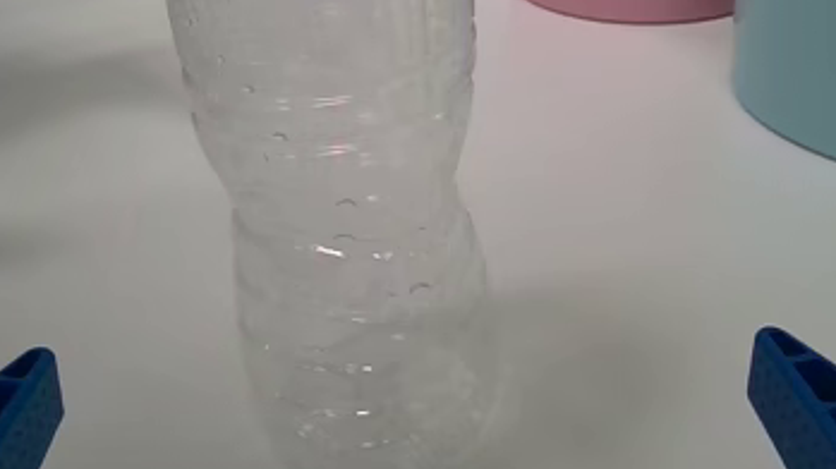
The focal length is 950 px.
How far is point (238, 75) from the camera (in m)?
0.175
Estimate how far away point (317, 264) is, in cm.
19.7
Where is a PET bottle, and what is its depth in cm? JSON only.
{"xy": [326, 46], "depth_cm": 17.0}
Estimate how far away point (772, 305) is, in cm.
28.0
